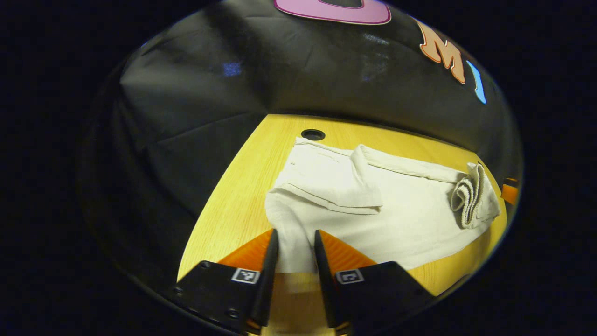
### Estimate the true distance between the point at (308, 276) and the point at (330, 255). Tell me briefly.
About 4.0 centimetres.

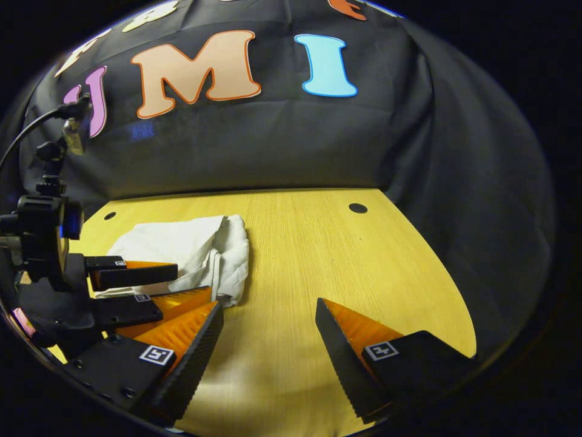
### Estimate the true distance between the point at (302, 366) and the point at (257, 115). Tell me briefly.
About 63.1 centimetres.

